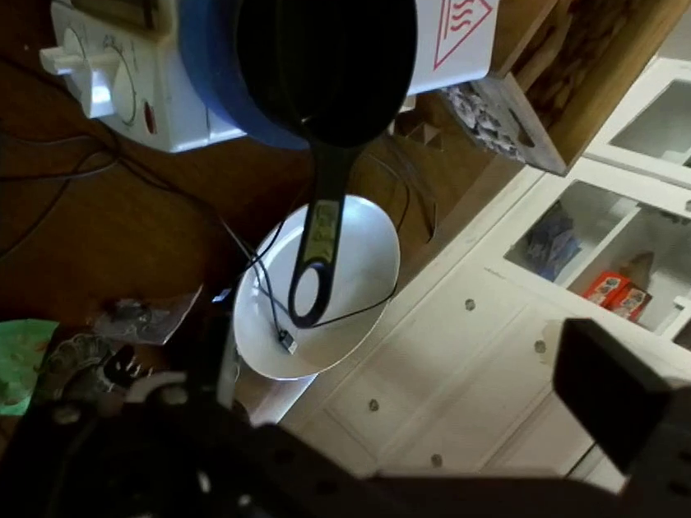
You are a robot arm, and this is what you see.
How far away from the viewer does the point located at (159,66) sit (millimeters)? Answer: 267
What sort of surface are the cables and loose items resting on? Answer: They are resting on a brown wooden surface.
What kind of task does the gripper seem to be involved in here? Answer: Handling cookware
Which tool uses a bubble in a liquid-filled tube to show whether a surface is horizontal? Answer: A spirit level
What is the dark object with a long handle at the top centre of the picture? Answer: A black pan
